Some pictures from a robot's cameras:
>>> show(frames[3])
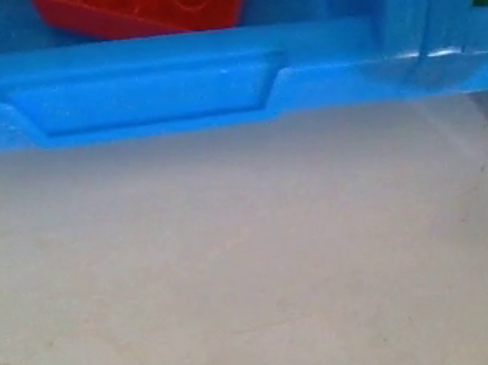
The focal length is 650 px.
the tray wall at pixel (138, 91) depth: 0.181 meters
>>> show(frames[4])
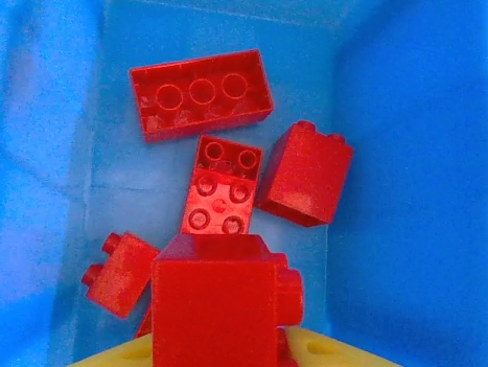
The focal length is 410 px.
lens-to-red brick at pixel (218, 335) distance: 0.062 meters
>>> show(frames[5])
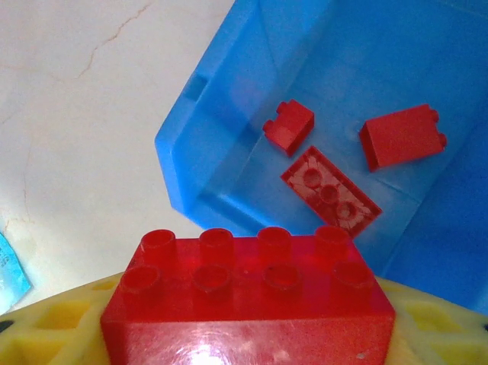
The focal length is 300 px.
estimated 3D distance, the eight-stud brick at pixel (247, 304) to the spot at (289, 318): 0.009 meters
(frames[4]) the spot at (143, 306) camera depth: 0.187 meters
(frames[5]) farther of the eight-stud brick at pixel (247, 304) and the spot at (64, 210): the spot at (64, 210)
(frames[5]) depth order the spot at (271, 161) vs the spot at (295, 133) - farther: the spot at (271, 161)
